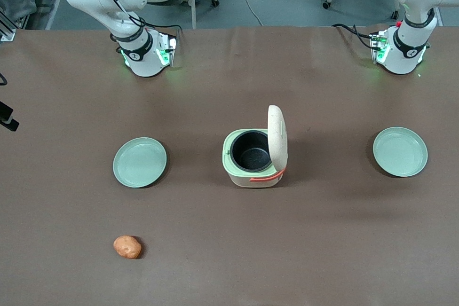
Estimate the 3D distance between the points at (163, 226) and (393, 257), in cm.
78.4
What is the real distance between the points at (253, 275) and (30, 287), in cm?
72.6
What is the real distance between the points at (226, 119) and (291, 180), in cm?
35.9
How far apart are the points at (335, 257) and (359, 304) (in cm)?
15.6
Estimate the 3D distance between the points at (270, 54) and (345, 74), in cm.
32.7
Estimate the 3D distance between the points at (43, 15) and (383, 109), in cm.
281.8
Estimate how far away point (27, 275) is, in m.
1.020
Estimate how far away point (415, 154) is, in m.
1.144
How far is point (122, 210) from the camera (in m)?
1.096
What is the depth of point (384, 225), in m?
1.057
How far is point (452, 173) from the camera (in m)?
1.127
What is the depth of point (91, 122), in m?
1.221
